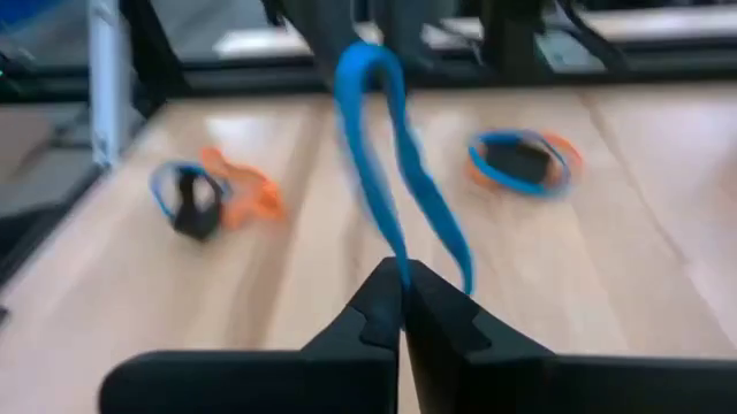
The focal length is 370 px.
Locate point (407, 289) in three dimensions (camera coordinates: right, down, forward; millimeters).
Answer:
(9, 19, 87)

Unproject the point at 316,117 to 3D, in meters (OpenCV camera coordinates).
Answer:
(-0.054, -0.090, 0.371)

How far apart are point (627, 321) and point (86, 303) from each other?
31.8 centimetres

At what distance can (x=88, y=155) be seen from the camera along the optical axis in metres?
0.348

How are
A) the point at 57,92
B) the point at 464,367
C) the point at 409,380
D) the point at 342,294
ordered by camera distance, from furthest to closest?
1. the point at 57,92
2. the point at 342,294
3. the point at 409,380
4. the point at 464,367

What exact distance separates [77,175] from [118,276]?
142mm

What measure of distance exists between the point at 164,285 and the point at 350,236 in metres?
0.124

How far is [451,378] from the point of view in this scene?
0.065 meters

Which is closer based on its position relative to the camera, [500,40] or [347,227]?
[347,227]

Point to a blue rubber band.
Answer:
(392, 162)

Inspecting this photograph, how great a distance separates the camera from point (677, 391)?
3.6cm

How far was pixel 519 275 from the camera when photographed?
0.221 meters

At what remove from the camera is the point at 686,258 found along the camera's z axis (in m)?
0.219

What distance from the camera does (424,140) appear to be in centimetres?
32.7

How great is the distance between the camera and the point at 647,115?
0.325m

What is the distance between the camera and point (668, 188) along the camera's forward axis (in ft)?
0.858

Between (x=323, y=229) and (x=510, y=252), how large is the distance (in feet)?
0.410

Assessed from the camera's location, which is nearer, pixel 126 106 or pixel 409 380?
pixel 409 380
